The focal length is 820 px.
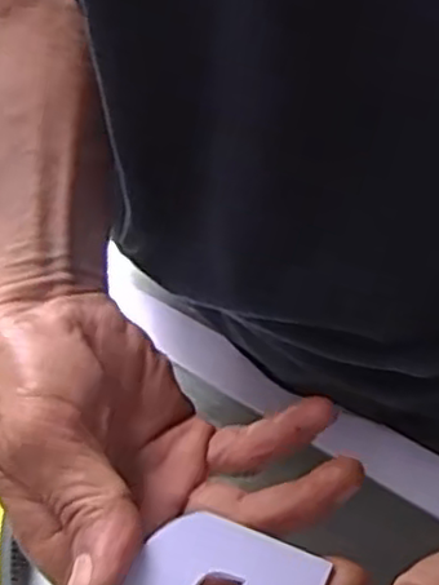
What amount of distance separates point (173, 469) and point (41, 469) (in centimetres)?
5.6

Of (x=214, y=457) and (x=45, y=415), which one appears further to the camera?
(x=214, y=457)

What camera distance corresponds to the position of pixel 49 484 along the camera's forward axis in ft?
0.850

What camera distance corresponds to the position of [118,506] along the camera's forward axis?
0.827 feet

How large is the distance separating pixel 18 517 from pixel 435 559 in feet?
0.446

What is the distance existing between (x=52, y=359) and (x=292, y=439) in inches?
3.33

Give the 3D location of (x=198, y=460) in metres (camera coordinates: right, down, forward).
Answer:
(-0.008, 0.062, 0.299)

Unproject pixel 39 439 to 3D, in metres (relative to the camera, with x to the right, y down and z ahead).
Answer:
(-0.056, 0.046, 0.259)

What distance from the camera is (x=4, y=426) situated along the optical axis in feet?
0.866

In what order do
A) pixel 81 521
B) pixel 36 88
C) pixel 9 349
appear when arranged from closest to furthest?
pixel 81 521, pixel 9 349, pixel 36 88

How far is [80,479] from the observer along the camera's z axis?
0.844 ft

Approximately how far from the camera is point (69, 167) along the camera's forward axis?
1.079 ft

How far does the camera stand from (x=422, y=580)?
8.39 inches

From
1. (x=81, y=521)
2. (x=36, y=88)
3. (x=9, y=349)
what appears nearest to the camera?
(x=81, y=521)

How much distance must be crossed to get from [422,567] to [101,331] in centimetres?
14.6

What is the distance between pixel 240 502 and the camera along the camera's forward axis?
0.283 m

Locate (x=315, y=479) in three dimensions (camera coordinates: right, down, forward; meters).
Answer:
(0.031, 0.061, 0.261)

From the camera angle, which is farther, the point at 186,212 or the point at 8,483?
the point at 186,212

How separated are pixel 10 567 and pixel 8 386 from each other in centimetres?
14.0

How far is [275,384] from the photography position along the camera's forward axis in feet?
1.401

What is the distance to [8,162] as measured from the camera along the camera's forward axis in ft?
1.062

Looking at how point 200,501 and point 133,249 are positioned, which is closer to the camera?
point 200,501
